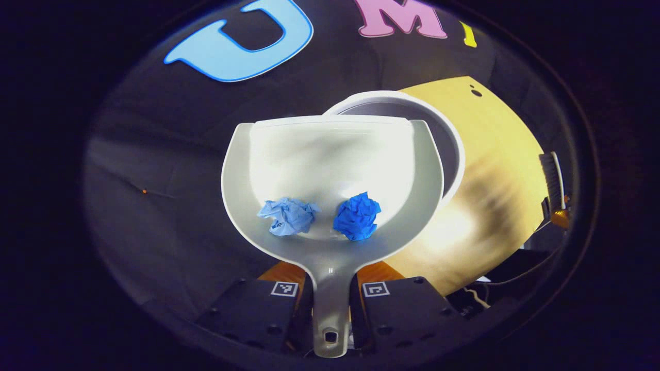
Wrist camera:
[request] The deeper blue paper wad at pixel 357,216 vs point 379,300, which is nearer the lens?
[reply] point 379,300
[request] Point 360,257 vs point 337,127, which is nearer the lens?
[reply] point 360,257
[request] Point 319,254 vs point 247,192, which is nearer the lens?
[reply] point 319,254
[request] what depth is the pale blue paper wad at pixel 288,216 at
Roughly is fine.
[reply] 127 millimetres
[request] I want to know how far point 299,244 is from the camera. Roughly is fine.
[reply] 126 millimetres
